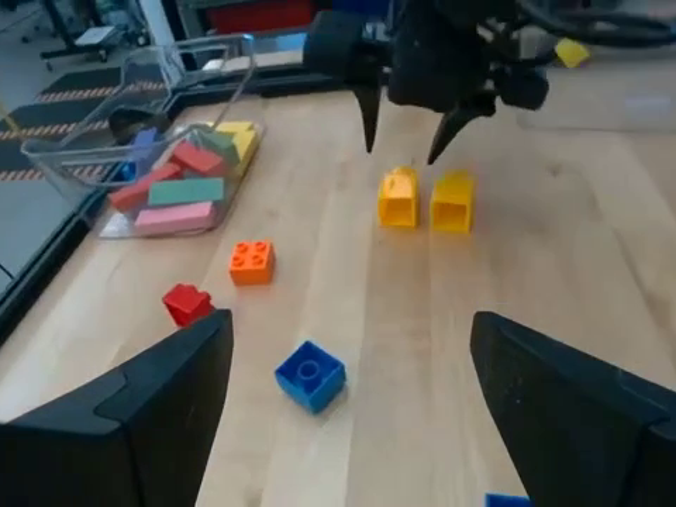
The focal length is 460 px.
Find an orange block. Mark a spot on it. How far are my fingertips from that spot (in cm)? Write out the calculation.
Where the fingertips would meet: at (355, 337), depth ~ 11.0 cm
Orange block: at (251, 265), depth ~ 36.8 cm
Forward = object depth - fingertip depth = 36.8 - 11.0 = 25.8 cm
Right of the fingertips ~ -6.0 cm
Down from the fingertips ~ -1.3 cm
Straight-line distance = sqrt(forward**2 + right**2 + down**2) = sqrt(25.8**2 + (-6.0)**2 + (-1.3)**2) = 26.5 cm
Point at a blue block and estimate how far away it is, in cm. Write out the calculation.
Location: (311, 375)
Edges: (291, 354), (333, 396)
Apparent size = sqrt((333 - 291)**2 + (396 - 354)**2) = 59 px
Physical size ~ 3.7 cm
Depth = focal length * physical size / apparent size = 460 * 3.7 / 59 = 28.8 cm
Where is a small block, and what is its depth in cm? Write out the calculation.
Location: (202, 189)
Edges: (150, 194), (225, 188)
Apparent size = sqrt((225 - 150)**2 + (194 - 188)**2) = 75 px
Physical size ~ 7.3 cm
Depth = focal length * physical size / apparent size = 460 * 7.3 / 75 = 44.8 cm
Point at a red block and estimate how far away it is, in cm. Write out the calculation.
Location: (186, 302)
Edges: (170, 312), (204, 292)
Apparent size = sqrt((204 - 170)**2 + (312 - 292)**2) = 39 px
Physical size ~ 2.9 cm
Depth = focal length * physical size / apparent size = 460 * 2.9 / 39 = 34.2 cm
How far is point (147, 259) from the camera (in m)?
0.426
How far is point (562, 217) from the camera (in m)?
0.370
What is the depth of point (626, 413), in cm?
6.1
